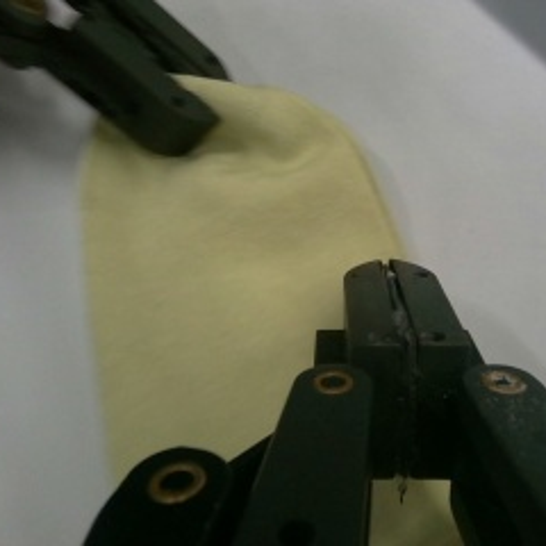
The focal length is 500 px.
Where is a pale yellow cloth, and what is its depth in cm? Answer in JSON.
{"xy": [230, 228], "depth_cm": 12.1}
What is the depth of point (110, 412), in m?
0.10
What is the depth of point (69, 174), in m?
0.15
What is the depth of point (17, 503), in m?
0.11
